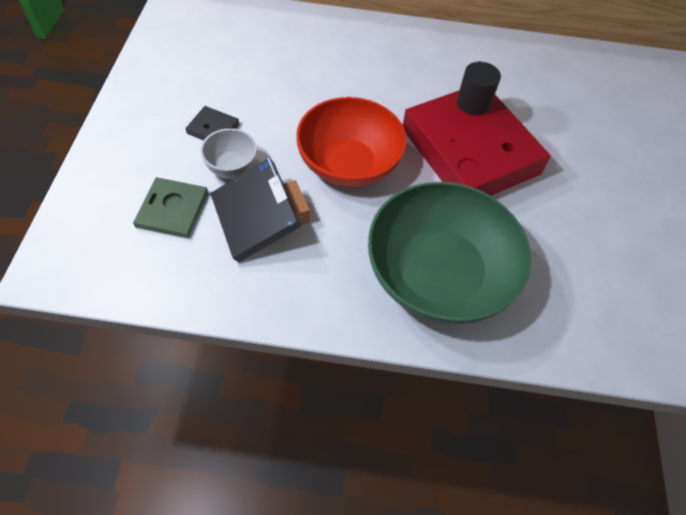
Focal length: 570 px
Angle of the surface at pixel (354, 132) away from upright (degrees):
59
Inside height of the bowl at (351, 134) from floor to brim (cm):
4.9
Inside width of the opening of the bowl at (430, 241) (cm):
20.5
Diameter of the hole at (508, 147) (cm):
1.9
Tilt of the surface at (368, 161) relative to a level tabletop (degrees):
2
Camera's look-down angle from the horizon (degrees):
58
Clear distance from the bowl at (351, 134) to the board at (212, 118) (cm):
11.0
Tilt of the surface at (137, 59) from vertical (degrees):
90
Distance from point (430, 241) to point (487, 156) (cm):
16.1
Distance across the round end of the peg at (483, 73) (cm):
5.4
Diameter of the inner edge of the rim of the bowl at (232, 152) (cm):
7.4
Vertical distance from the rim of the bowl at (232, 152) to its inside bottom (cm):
3.3
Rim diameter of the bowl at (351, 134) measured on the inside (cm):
15.4
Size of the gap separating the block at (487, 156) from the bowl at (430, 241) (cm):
0.6
